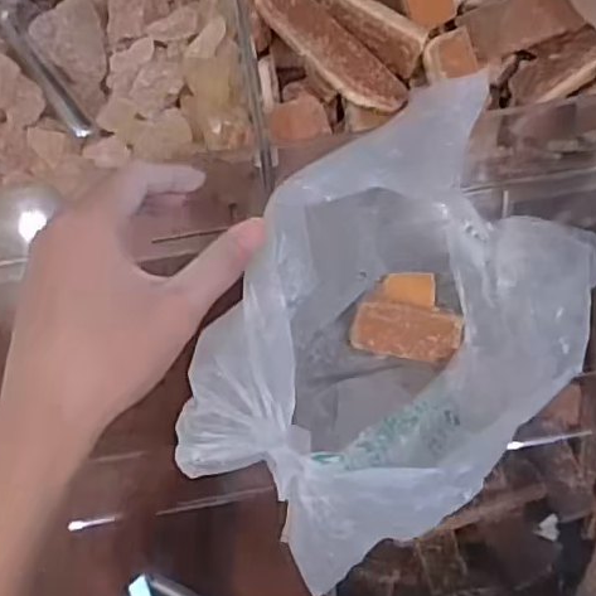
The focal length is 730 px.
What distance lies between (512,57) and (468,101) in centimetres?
14.2

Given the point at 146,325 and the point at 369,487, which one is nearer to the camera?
the point at 146,325

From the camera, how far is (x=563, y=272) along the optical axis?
0.493m

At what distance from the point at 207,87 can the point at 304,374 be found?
215mm

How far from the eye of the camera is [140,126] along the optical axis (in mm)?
494

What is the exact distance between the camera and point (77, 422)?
0.293 m

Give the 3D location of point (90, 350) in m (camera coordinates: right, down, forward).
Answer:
(-0.086, 0.022, 0.301)

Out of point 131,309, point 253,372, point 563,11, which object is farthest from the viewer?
point 563,11

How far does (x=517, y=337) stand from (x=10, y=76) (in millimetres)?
370

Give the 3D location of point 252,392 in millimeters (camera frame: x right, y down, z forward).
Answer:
(-24, 51, 391)

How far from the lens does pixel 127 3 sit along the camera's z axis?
496mm

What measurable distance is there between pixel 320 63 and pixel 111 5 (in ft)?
0.486

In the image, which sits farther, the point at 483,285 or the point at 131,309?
the point at 483,285

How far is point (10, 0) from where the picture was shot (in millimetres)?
505

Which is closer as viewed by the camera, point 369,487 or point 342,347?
point 369,487

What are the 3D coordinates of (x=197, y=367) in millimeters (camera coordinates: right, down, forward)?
(-57, 39, 412)

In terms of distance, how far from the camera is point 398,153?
1.326ft

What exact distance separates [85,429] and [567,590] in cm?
54.5

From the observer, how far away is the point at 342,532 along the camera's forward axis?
1.331ft

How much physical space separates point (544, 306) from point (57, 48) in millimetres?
364

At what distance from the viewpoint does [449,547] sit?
2.065 ft

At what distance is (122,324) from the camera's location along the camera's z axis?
30.8cm

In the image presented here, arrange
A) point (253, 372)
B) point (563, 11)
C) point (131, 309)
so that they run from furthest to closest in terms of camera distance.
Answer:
point (563, 11) > point (253, 372) > point (131, 309)
